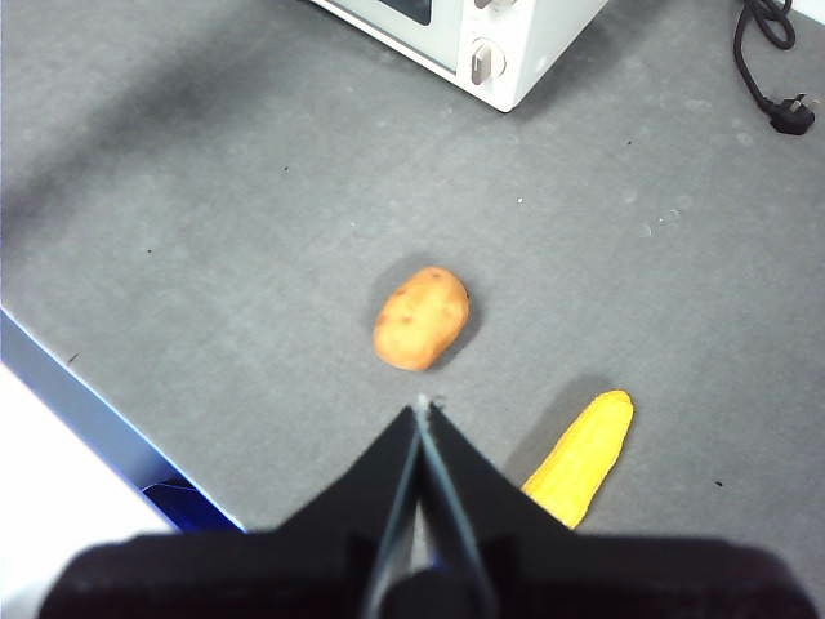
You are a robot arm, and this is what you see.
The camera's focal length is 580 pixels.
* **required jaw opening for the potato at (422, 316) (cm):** 6
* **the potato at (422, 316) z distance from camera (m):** 0.45
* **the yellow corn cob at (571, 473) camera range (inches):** 16
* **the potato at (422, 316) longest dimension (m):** 0.09
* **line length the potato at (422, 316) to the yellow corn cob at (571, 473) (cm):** 16
